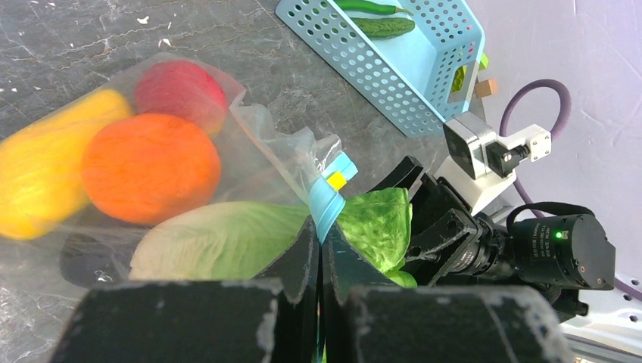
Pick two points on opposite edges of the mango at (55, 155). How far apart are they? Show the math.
Physical size: about 7.2 cm
Endpoints: (38, 121), (83, 207)
Size in pixels = sqrt((83 - 38)^2 + (207 - 121)^2) = 97 px
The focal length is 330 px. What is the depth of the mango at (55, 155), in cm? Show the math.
Depth = focal length * physical size / size in pixels = 330 * 7.2 / 97 = 24.5 cm
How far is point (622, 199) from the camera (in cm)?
56.0
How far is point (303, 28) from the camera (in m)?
0.39
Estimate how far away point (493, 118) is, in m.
0.68
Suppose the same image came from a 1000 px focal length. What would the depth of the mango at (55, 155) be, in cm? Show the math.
Depth = focal length * physical size / size in pixels = 1000 * 7.2 / 97 = 74.2 cm
